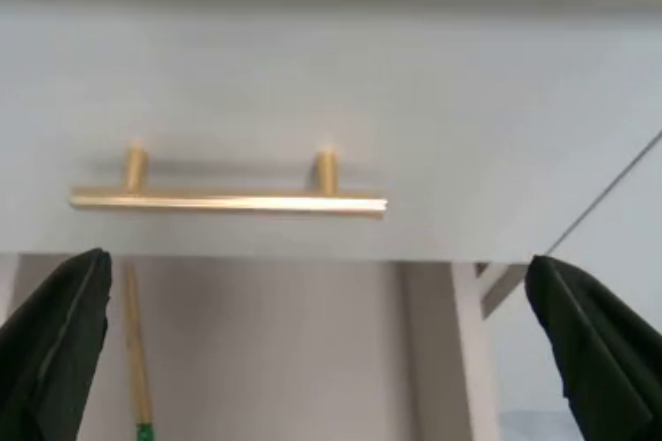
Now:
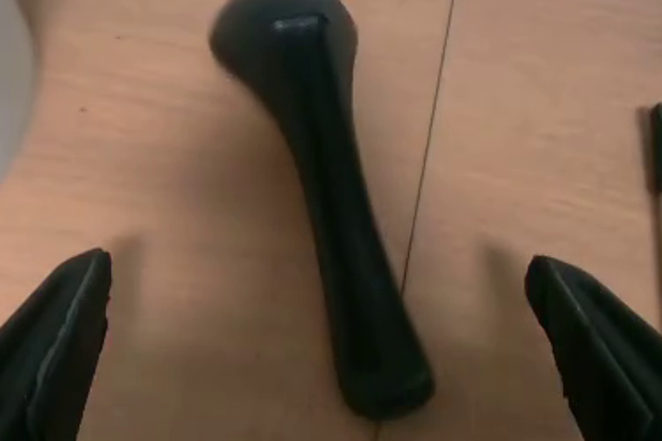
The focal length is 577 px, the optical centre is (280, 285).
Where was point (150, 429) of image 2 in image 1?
out of view
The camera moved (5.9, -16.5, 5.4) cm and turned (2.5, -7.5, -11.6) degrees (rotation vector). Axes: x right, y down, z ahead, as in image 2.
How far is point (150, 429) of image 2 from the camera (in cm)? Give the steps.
Same point in image 1: out of view, so can't triangulate
Depth by eye ≈ 15.8 cm
